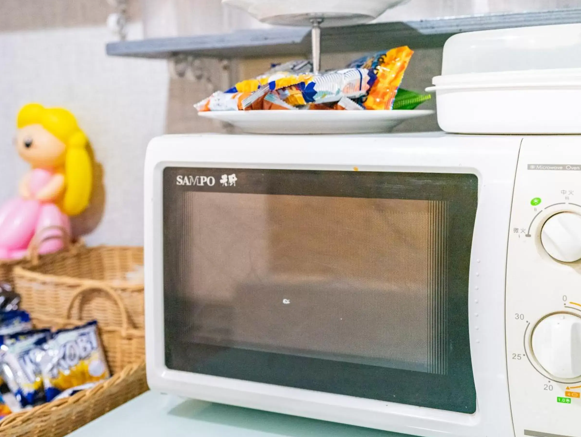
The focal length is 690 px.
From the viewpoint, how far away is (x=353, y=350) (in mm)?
779

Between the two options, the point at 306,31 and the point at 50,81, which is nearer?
the point at 306,31

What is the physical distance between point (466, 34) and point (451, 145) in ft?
0.53

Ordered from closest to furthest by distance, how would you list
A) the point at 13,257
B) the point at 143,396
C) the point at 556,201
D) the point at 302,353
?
1. the point at 556,201
2. the point at 302,353
3. the point at 143,396
4. the point at 13,257

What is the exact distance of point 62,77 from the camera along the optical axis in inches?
58.1

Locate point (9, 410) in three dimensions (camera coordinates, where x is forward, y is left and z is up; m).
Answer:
(0.95, 0.39, -0.26)

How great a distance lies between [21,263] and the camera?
128 cm

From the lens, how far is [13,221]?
1.37m

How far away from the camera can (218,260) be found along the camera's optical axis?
84 centimetres

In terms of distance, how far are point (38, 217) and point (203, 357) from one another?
27.0 inches

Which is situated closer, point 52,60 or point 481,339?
point 481,339

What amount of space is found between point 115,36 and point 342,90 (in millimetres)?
743

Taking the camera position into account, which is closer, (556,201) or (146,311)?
(556,201)

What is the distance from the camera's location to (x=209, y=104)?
0.86 meters

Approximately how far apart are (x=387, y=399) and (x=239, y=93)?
0.39 metres

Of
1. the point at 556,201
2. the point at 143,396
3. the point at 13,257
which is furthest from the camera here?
the point at 13,257

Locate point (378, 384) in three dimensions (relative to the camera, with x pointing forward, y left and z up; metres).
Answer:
(0.76, -0.10, -0.18)

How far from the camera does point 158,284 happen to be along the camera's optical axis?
0.87 metres

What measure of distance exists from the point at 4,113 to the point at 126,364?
779mm

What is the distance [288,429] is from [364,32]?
51cm

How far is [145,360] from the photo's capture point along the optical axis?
102cm

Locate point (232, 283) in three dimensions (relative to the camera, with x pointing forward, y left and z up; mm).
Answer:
(836, 70, -78)

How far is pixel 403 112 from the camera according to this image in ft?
2.64
